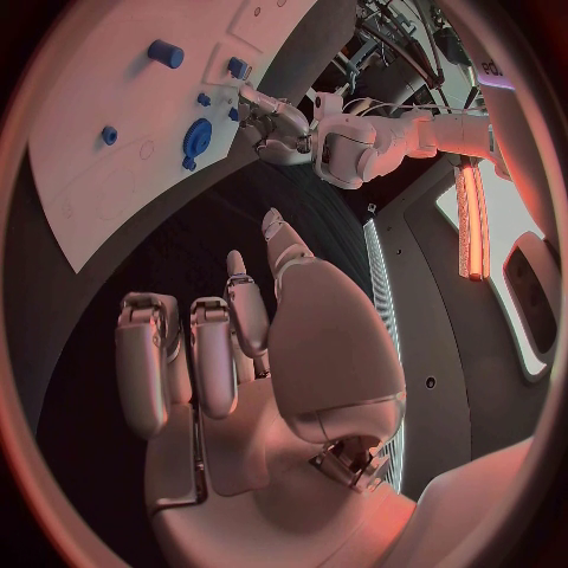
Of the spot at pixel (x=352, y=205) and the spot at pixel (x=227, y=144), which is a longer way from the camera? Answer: The spot at pixel (x=352, y=205).
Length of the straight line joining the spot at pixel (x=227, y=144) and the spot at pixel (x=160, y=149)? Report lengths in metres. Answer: 0.22 meters.
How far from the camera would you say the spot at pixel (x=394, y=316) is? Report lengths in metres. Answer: 1.51 meters.
